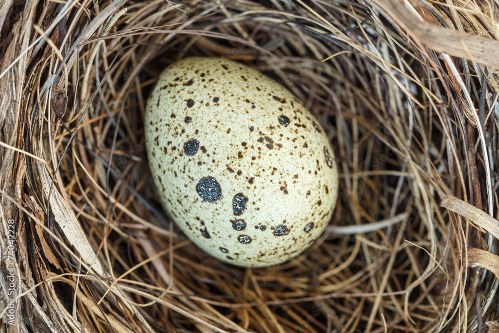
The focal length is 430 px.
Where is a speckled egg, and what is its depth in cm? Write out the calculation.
Location: (239, 162)
Edges: (169, 66), (302, 250)
Size in the image = √((302 − 169)² + (250 − 66)²) = 227 px
True size ≈ 3.2 cm
Depth = focal length × true size ÷ size in the image = 430 × 3.2 ÷ 227 = 6.1 cm
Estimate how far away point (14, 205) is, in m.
0.059
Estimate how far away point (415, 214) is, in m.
0.076
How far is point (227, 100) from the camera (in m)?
0.060
